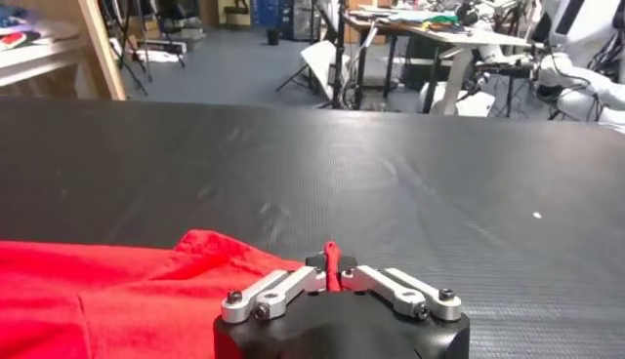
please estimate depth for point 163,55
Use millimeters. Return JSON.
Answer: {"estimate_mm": 4163}
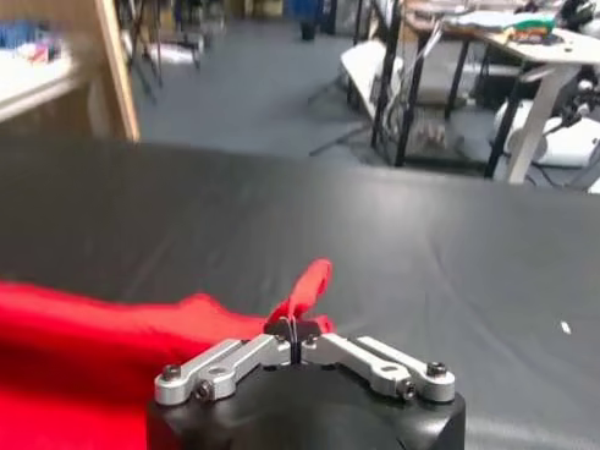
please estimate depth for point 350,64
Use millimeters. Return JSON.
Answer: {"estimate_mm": 2947}
